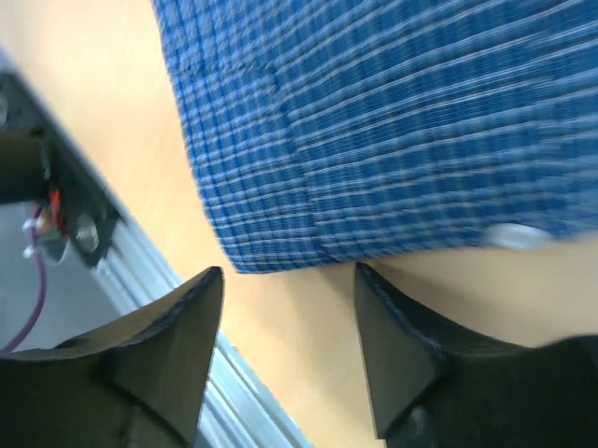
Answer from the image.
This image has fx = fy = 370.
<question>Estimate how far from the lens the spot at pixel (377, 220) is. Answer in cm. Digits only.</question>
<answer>12.5</answer>
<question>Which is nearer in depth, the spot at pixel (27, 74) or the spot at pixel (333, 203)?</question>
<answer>spot at pixel (333, 203)</answer>
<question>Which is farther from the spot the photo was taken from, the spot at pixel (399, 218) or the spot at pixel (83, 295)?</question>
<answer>spot at pixel (83, 295)</answer>
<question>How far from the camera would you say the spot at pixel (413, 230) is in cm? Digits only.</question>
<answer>12.0</answer>
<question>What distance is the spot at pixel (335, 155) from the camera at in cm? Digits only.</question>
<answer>12.6</answer>
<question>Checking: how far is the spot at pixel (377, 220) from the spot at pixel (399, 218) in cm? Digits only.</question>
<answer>0.8</answer>
